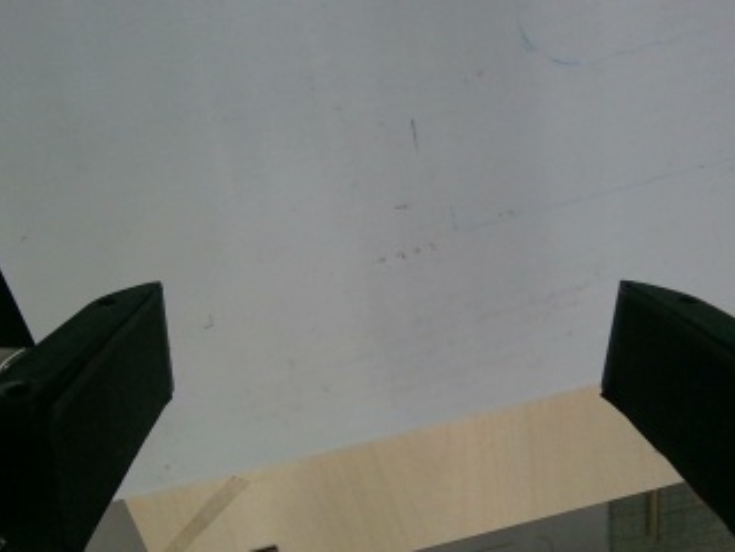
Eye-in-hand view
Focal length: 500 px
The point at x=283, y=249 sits 0.278 m from the camera.
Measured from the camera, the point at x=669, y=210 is 0.303 m away.
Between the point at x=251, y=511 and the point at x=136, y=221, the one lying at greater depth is the point at x=251, y=511.
